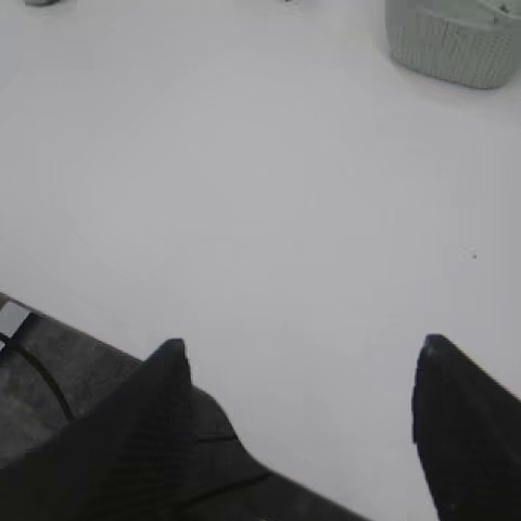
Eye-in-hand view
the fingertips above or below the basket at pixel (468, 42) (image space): below
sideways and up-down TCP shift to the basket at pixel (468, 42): 0.153 m to the right, 0.037 m up
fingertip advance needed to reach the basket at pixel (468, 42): 0.390 m
